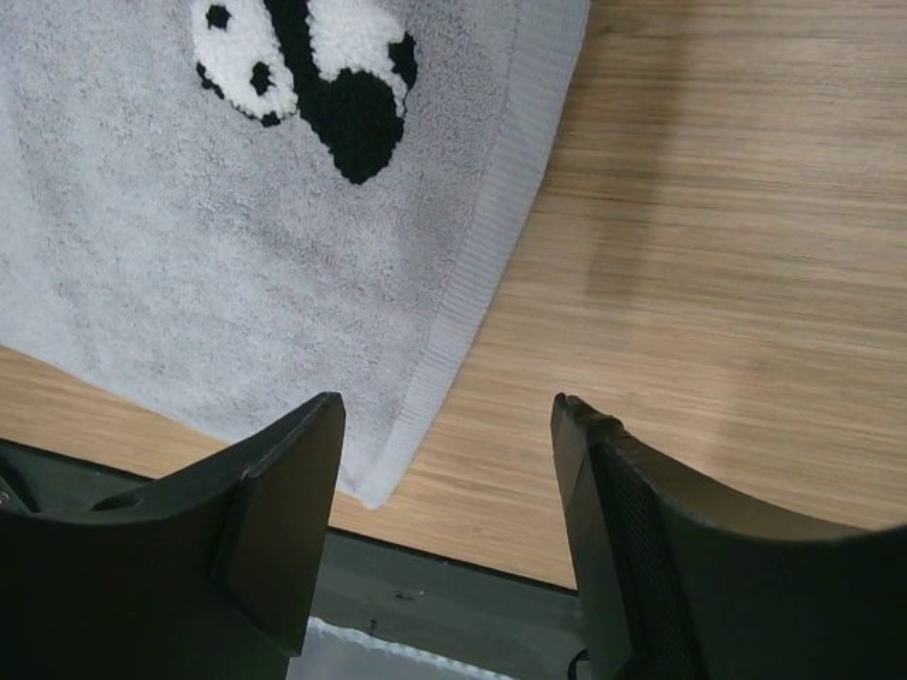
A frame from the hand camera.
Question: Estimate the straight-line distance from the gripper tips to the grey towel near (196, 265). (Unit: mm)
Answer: 126 mm

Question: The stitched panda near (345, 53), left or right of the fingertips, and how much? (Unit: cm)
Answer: left: 2.7 cm

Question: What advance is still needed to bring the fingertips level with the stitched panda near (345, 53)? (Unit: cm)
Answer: 7.2 cm

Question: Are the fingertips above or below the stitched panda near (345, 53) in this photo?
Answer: below

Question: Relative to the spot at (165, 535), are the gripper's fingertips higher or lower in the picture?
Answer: higher

